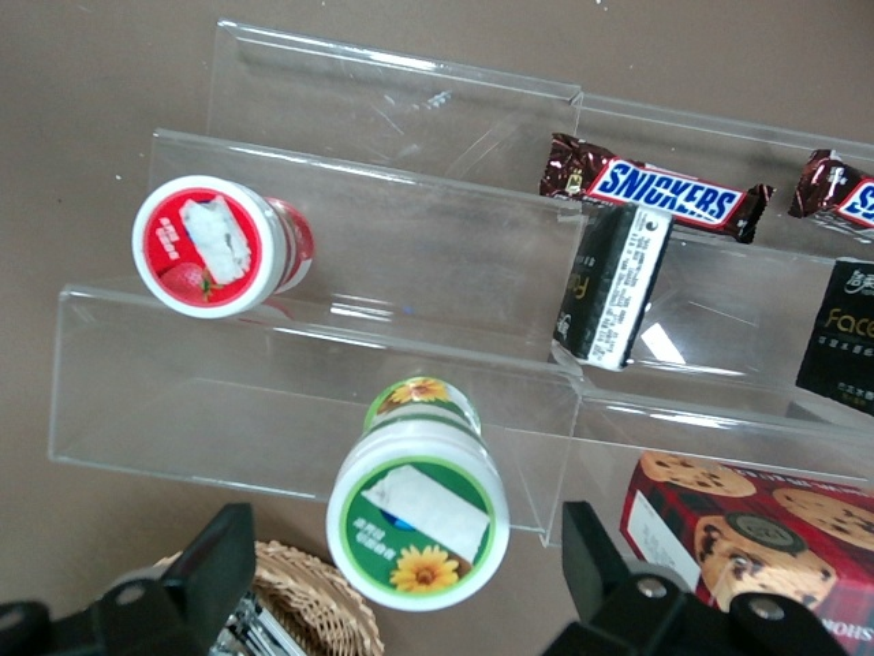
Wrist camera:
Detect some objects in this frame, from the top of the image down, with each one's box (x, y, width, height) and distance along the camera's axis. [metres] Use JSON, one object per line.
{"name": "clear acrylic display stand", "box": [51, 22, 823, 523], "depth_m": 0.371}
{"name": "brown Snickers bar", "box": [541, 133, 232, 110], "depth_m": 0.332}
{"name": "brown Snickers bar", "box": [788, 149, 86, 82], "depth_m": 0.332}
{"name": "red lid white container", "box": [132, 175, 181, 143], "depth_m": 0.201}
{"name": "small black box", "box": [553, 204, 120, 166], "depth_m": 0.236}
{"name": "small black box", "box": [796, 258, 78, 157], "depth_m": 0.272}
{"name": "green lid white container", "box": [326, 377, 183, 234], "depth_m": 0.153}
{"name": "red cookie box", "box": [621, 451, 253, 205], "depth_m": 0.177}
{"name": "wicker basket", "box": [253, 541, 132, 115], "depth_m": 0.376}

